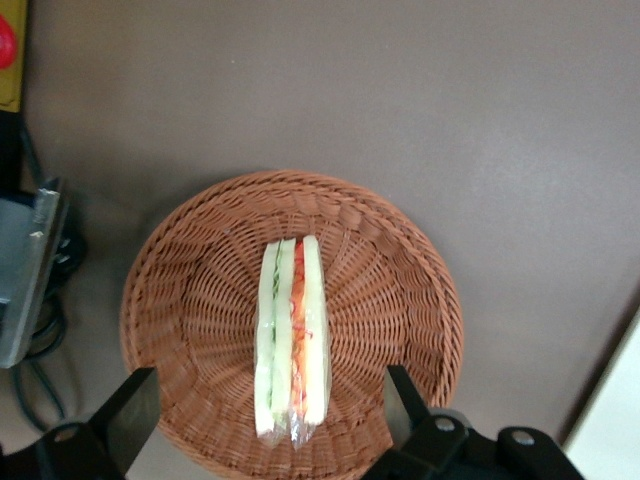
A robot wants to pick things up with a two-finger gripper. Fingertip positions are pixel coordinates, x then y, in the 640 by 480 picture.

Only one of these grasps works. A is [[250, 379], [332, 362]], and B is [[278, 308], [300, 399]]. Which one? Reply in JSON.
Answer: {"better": "A", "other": "finger_hits_object"}

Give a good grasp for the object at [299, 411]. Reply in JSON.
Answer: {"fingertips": [[240, 356], [339, 353]]}

